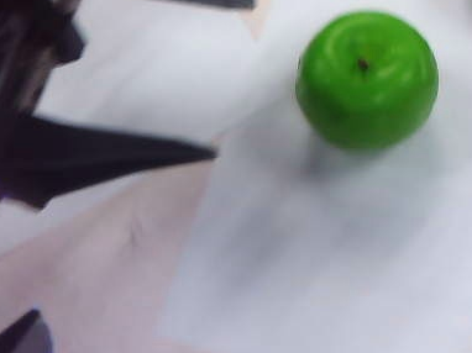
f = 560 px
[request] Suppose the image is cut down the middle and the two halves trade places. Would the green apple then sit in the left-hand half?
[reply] yes
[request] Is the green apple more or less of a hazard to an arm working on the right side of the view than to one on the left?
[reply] more
